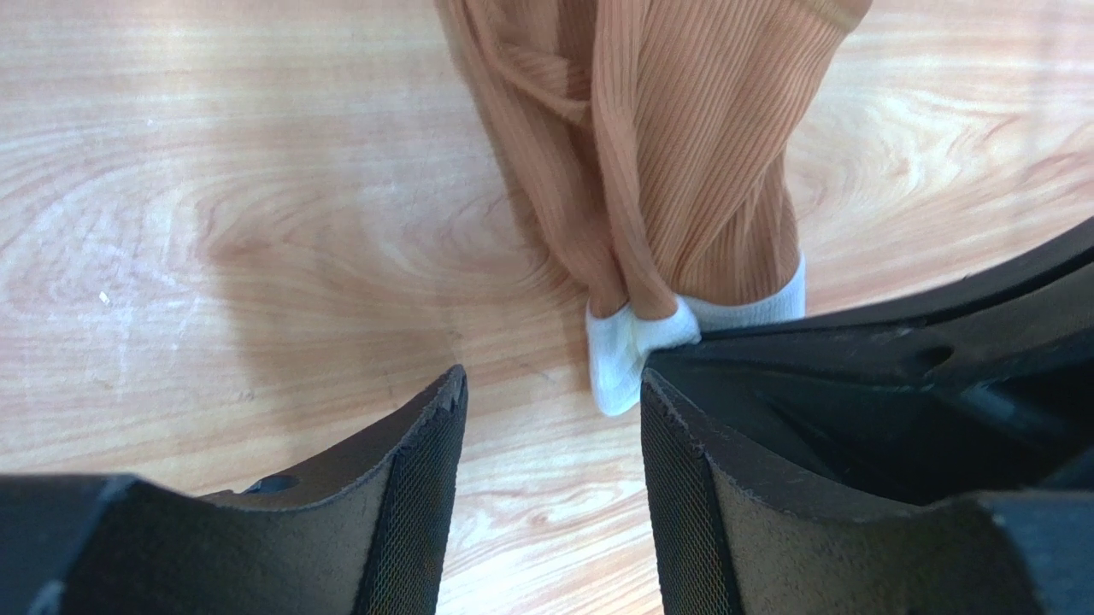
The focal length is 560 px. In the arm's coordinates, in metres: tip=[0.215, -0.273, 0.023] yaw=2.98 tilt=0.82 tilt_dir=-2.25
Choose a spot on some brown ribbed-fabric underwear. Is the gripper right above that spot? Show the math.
Brown ribbed-fabric underwear: pixel (644, 92)
Spot straight below the gripper: (527, 368)
Offset right in the picture: about 0.019 m
Offset up in the picture: about 0.074 m
Picture right, in the arm's axes = (cos(yaw), sin(yaw)) = (cos(2.98), sin(2.98)) = (-0.987, 0.161)
Picture up, in the arm's axes = (-sin(yaw), cos(yaw)) = (-0.161, -0.987)
Move = offset right * picture right + offset up * picture up = 0.019 * (-0.987, 0.161) + 0.074 * (-0.161, -0.987) = (-0.031, -0.070) m
New position = tip + move = (0.215, -0.273) + (-0.031, -0.070) = (0.184, -0.343) m
Distance to move = sqrt((-0.031)^2 + (-0.070)^2) = 0.077 m
Lined up (within 0.02 m)? 0.077 >= 0.02, so no
